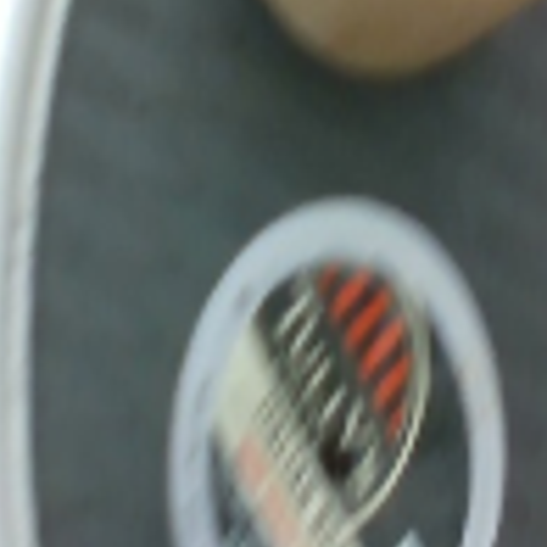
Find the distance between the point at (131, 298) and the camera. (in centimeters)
24.9 centimeters.

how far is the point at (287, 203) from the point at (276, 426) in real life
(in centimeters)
Straight line: 4.9 centimeters.

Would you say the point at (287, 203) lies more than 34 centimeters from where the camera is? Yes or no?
no

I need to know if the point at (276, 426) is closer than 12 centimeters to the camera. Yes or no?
no

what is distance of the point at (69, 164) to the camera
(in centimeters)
About 24.7 centimeters from the camera.

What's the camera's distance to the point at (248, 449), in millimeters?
Maybe 211 millimeters.

